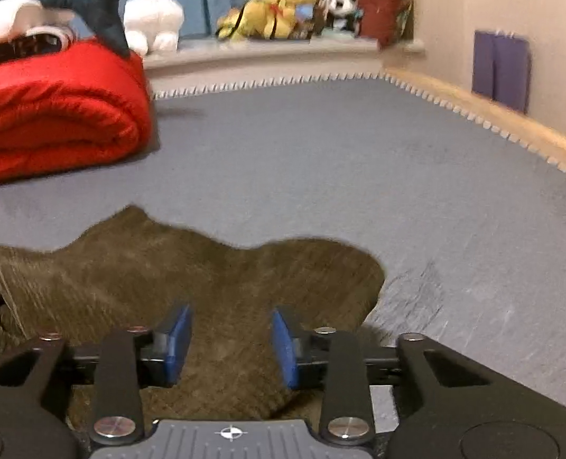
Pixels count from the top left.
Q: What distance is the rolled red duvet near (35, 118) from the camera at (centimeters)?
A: 62.5 centimetres.
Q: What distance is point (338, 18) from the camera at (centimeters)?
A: 131.7 centimetres.
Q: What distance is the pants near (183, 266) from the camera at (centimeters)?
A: 38.2 centimetres.
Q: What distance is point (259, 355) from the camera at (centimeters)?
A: 23.9 centimetres.
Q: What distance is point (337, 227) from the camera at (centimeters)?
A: 51.3 centimetres.
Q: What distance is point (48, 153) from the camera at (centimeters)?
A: 68.7 centimetres.
